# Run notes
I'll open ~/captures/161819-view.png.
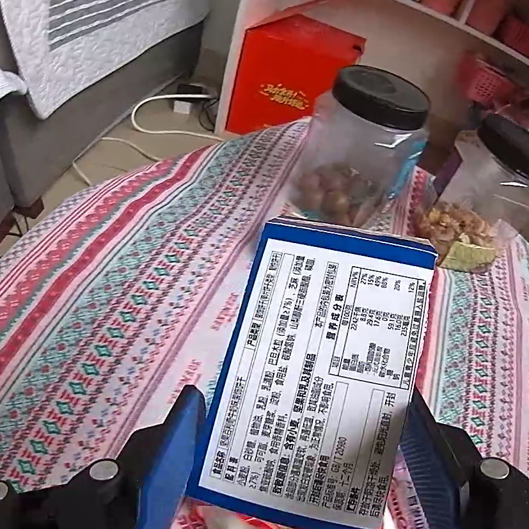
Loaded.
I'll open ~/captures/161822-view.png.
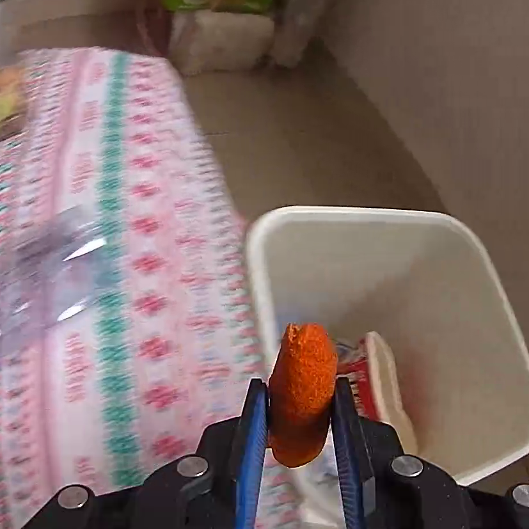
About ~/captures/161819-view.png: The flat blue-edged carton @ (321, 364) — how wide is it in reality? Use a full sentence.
The real-world width of the flat blue-edged carton @ (321, 364) is close to 0.054 meters.
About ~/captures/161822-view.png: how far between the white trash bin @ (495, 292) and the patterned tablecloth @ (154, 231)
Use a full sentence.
Going straight from the white trash bin @ (495, 292) to the patterned tablecloth @ (154, 231) covers 0.287 meters.
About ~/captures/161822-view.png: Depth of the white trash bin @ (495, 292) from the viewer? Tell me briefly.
The white trash bin @ (495, 292) sits 0.323 meters from the camera.
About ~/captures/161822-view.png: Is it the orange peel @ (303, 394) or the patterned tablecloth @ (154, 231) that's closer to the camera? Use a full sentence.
For the orange peel @ (303, 394) versus the patterned tablecloth @ (154, 231), closer to the camera is the orange peel.
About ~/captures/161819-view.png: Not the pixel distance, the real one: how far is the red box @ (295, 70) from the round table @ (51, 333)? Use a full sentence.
Measured point to point, the red box @ (295, 70) and the round table @ (51, 333) are 0.789 meters apart.
